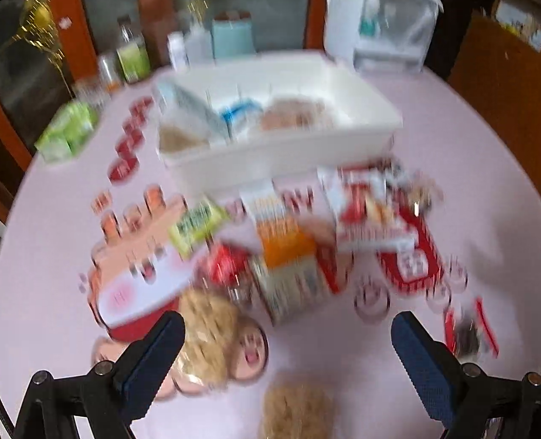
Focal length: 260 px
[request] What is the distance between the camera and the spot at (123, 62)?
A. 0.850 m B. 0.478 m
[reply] B. 0.478 m
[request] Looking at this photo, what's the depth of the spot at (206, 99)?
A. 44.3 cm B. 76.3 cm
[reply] A. 44.3 cm
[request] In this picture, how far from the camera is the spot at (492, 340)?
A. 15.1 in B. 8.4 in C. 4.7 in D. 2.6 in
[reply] B. 8.4 in
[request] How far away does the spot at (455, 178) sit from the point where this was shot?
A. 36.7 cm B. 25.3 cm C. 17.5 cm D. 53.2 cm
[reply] A. 36.7 cm
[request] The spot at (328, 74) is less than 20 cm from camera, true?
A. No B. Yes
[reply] A. No
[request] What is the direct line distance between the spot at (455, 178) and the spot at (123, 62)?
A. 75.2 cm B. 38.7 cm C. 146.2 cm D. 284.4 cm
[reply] A. 75.2 cm
